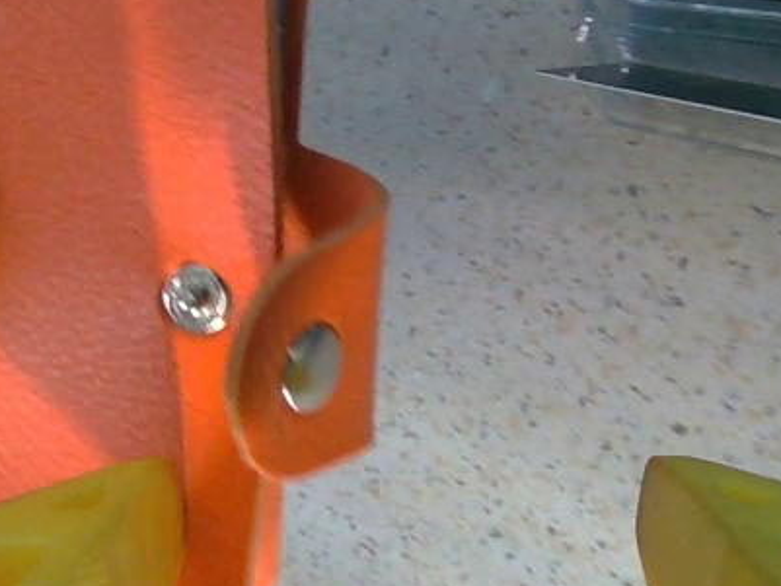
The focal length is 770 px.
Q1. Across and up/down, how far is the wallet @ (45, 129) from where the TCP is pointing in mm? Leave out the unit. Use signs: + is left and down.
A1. [46, -40]

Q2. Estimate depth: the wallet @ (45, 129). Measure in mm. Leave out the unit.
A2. 95

